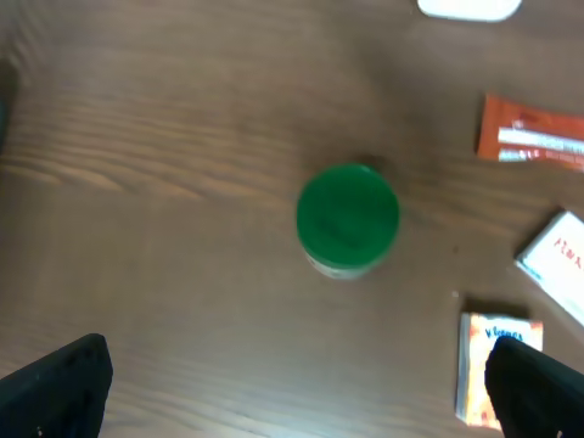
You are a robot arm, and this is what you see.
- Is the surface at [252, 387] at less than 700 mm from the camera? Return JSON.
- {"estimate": true}
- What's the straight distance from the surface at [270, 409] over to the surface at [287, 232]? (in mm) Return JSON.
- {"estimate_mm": 138}
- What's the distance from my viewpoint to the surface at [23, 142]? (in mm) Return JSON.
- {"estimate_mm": 370}
